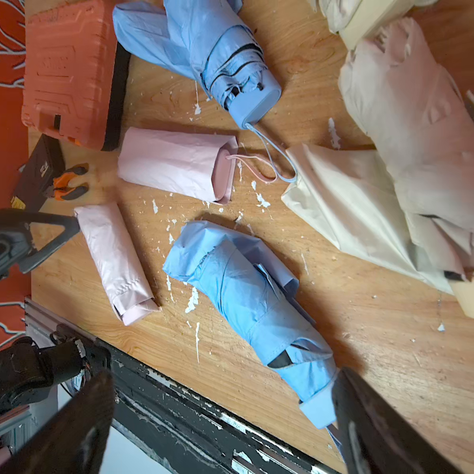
### Tap the flattened cream sleeve @ [347, 213] on its side farthest from the cream umbrella @ [438, 155]. Does it scoot right or left as the camera sees it?
right

### In the camera's image, would moving the cream umbrella @ [438, 155] straight to the left head it toward the flattened cream sleeve @ [347, 213]?
yes

